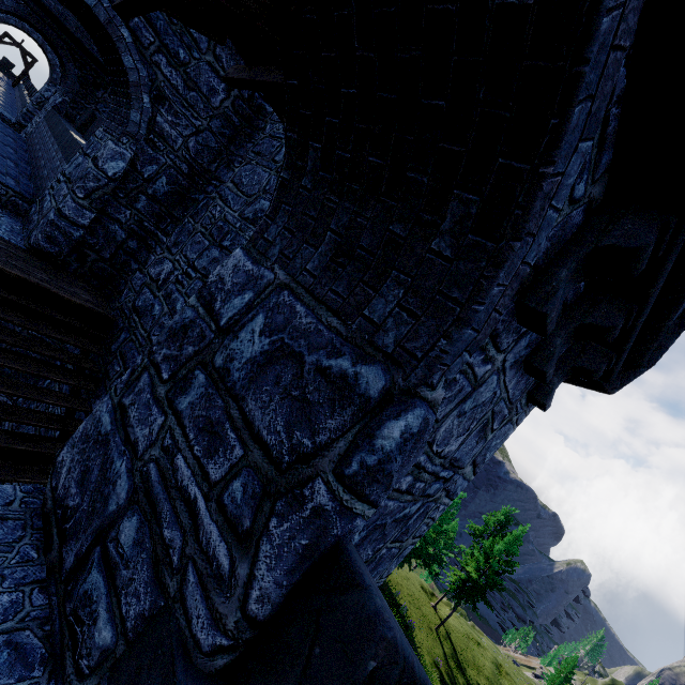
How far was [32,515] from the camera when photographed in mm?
2781

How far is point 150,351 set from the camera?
3.04m

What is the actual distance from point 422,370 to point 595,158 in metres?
1.40

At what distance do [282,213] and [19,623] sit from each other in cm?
332

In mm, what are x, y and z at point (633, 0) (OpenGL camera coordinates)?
(954, 1122, -1124)

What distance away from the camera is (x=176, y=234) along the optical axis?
745cm

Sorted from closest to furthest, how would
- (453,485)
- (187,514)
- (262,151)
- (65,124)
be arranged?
(187,514) → (453,485) → (262,151) → (65,124)

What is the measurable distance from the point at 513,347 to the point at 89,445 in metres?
3.52

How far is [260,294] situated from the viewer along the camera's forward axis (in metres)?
2.63

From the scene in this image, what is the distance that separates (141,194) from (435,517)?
829 centimetres

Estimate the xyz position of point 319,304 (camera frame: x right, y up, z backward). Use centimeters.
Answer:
(-15, 25, -229)

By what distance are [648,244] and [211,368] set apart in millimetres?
2828

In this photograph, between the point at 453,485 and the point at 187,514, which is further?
the point at 453,485

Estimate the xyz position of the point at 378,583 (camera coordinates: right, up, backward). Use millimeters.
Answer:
(438, -2945, -4180)

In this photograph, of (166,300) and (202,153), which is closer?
(166,300)

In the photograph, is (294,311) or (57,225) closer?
(294,311)

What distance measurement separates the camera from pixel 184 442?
2.36m

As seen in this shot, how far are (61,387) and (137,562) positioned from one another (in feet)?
22.0

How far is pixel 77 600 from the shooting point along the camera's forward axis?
7.32 ft

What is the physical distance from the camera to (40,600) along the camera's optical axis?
7.71 feet

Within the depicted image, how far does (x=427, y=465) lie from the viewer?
9.18 feet

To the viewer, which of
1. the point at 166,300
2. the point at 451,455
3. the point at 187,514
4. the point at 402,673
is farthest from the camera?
the point at 166,300

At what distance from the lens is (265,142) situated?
284 inches
